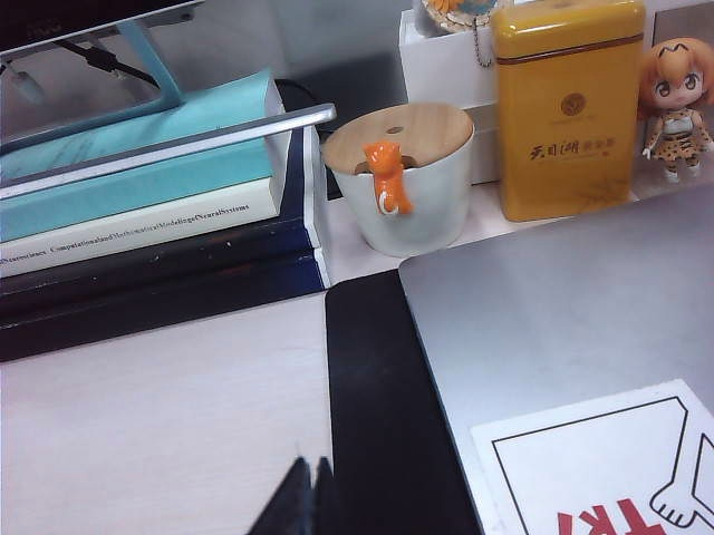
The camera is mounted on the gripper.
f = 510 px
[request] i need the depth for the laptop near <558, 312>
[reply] approx. 26.0 cm
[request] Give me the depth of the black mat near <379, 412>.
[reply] approx. 25.6 cm
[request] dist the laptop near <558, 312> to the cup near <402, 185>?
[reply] approx. 11.7 cm
